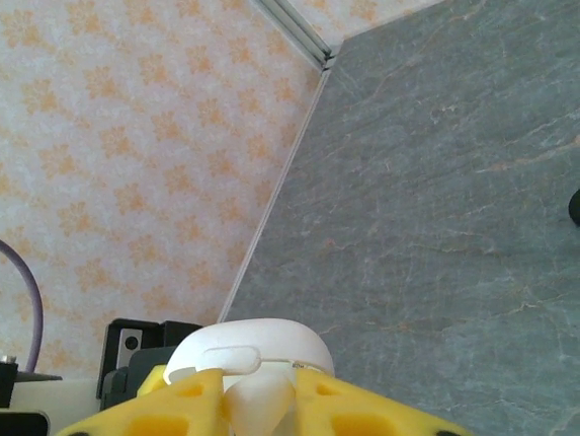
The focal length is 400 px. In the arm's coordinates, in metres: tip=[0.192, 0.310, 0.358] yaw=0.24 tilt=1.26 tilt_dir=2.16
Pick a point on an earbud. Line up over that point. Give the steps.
Earbud: at (259, 400)
Going straight down, the gripper lands at: (261, 389)
Offset right in the image ≈ 0.001 m
Offset up in the image ≈ -0.003 m
Image right, in the arm's axes = (cos(yaw), sin(yaw)) = (cos(0.24), sin(0.24)) = (0.971, 0.238)
Image up, in the arm's axes = (-sin(yaw), cos(yaw)) = (-0.238, 0.971)
Move = offset right × image right + offset up × image up = 0.001 × (0.971, 0.238) + (-0.003) × (-0.238, 0.971) = (0.002, -0.003) m
Target = tip + move = (0.192, 0.310) + (0.002, -0.003) = (0.194, 0.307) m
Distance to move = √(0.002² + (-0.003)²) = 0.004 m
Lined up already (within 0.02 m)? 0.004 < 0.02, so yes
